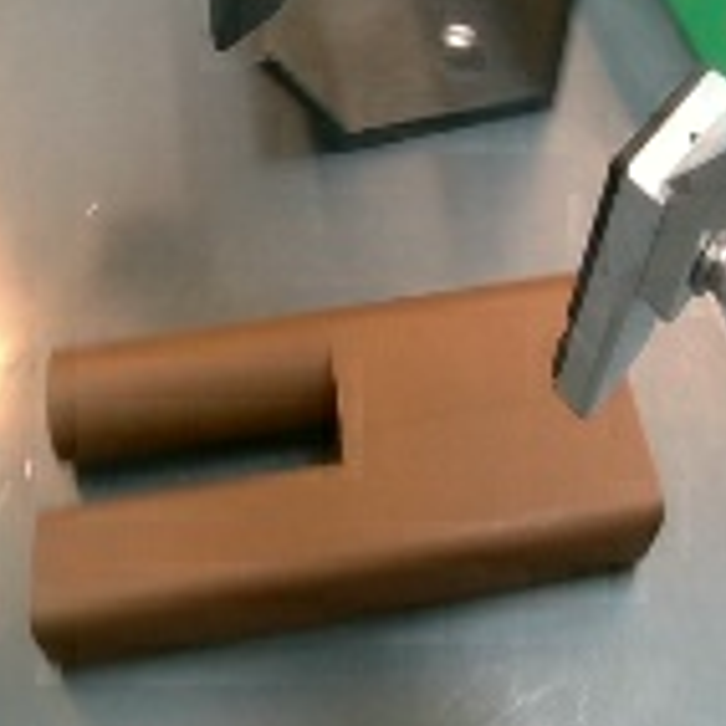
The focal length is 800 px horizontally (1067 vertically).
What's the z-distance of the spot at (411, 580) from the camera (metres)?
0.194 m
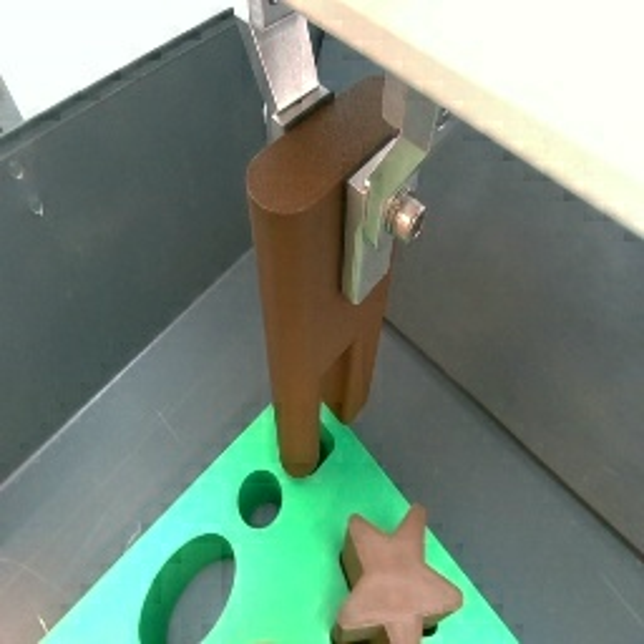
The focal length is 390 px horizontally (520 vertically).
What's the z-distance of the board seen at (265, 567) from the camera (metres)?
0.215 m
